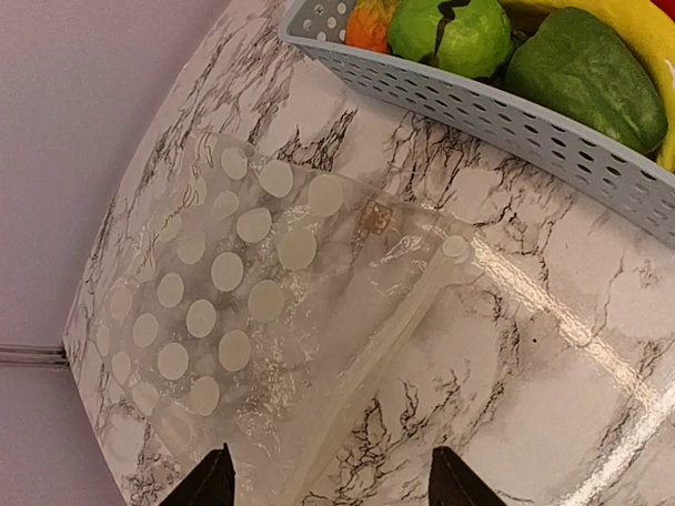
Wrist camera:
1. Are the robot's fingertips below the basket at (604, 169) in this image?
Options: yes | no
yes
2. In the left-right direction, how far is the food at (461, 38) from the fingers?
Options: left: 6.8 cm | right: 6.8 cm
right: 6.8 cm
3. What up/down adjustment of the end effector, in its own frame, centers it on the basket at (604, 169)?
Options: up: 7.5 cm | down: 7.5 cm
up: 7.5 cm
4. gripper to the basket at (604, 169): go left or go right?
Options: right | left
right
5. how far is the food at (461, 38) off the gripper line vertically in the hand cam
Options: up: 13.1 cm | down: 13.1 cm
up: 13.1 cm
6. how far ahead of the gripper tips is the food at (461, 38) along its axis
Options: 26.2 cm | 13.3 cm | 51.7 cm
13.3 cm
